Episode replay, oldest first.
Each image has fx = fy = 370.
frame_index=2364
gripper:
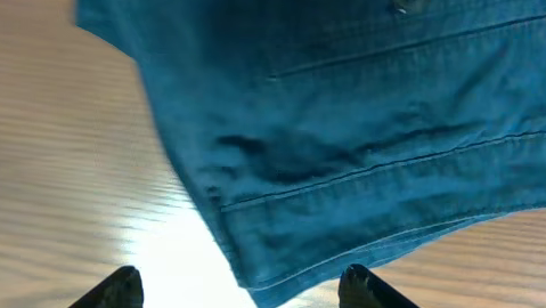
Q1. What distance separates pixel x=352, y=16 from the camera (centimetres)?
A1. 19 centimetres

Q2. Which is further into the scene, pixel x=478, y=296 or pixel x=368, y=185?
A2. pixel x=478, y=296

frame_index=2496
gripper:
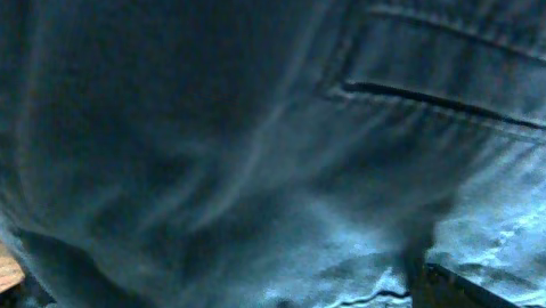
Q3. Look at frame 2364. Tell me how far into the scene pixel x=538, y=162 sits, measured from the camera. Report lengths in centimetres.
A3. 21 centimetres

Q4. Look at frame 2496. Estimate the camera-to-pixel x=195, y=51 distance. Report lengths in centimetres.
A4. 7 centimetres

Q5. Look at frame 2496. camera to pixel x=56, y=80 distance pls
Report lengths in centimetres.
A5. 7 centimetres

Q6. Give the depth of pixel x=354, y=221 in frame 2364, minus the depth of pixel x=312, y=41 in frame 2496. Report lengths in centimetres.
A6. 13 centimetres

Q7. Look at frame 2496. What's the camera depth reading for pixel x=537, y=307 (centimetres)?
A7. 13 centimetres

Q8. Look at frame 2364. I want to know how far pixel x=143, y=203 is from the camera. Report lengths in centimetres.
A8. 21 centimetres

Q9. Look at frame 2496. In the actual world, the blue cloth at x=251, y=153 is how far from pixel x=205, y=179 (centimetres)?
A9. 1 centimetre

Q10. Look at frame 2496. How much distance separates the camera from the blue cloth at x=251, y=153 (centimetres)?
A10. 8 centimetres

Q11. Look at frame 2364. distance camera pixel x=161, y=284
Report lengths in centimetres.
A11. 22 centimetres

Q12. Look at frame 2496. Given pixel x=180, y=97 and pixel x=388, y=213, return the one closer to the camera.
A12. pixel x=180, y=97

